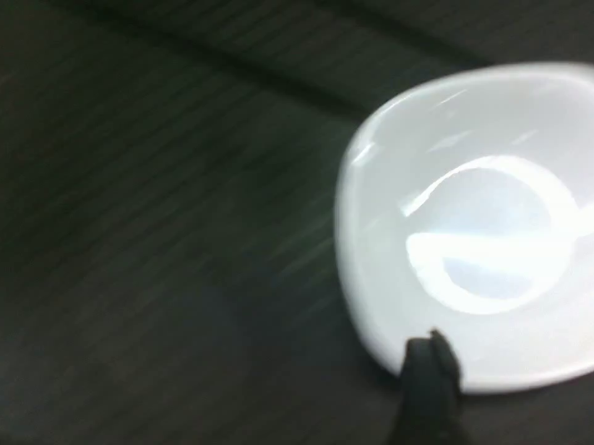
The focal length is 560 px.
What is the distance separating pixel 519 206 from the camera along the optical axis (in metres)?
0.255

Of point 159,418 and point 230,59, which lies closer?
point 159,418

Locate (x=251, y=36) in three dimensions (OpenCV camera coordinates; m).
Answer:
(-0.024, -0.099, 0.304)

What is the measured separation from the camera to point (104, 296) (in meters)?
0.273

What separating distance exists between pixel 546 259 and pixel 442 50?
0.391 ft

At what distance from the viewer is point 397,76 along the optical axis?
11.30 inches

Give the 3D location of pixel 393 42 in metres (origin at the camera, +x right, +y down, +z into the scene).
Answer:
(0.051, -0.094, 0.293)

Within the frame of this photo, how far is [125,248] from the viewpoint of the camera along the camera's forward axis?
0.914 ft

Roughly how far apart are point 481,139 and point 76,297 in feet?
0.671

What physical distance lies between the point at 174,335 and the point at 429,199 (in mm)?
135

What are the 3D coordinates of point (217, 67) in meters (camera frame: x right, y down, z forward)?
(-0.042, -0.082, 0.302)

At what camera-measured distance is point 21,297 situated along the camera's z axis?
0.911 feet

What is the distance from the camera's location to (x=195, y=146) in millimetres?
290

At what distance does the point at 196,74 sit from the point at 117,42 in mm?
49

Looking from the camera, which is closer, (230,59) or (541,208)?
(541,208)

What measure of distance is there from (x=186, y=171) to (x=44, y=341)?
4.07 inches

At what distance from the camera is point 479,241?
0.254m

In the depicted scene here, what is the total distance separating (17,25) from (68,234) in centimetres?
13.0

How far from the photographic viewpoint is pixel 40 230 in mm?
287

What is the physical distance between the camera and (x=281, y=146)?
284 millimetres
